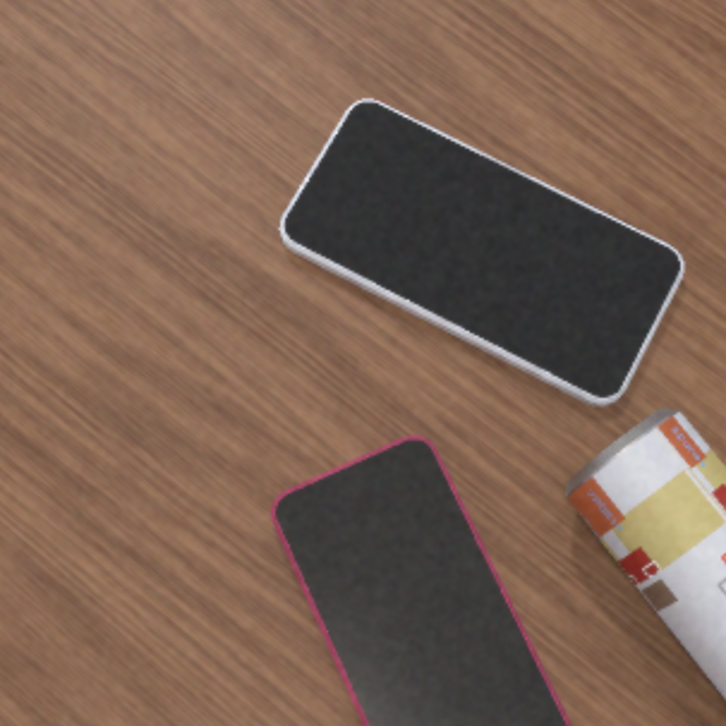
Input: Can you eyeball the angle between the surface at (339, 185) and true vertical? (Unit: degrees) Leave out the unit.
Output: 90
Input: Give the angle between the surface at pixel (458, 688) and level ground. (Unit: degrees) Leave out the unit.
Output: 0
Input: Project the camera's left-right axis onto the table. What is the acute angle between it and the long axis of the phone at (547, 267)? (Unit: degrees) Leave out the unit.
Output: 29
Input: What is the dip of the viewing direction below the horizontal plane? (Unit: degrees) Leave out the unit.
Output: 73
